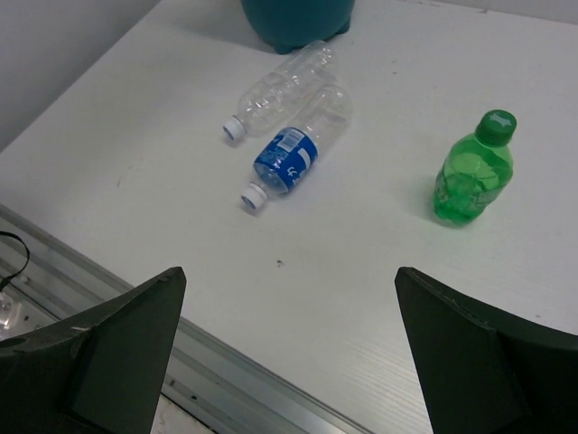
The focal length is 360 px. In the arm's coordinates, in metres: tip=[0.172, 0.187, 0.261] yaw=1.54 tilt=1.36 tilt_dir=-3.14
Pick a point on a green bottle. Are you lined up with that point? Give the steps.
Green bottle: pixel (471, 173)
Going straight down, the gripper lands at: (329, 363)
Error right in the image ≈ 0.161 m
Error up in the image ≈ 0.165 m
Image right, in the arm's axes = (cos(yaw), sin(yaw)) = (cos(1.54), sin(1.54)) = (0.031, 1.000)
Image up, in the arm's axes = (-sin(yaw), cos(yaw)) = (-1.000, 0.031)
Move = error right × image right + error up × image up = 0.161 × (0.031, 1.000) + 0.165 × (-1.000, 0.031) = (-0.160, 0.166) m
Target = tip + move = (0.172, 0.187) + (-0.160, 0.166) = (0.012, 0.353) m
Distance to move = √((-0.160)² + 0.166²) = 0.231 m
Lined up (within 0.02 m)? 0.231 ≥ 0.02, so no
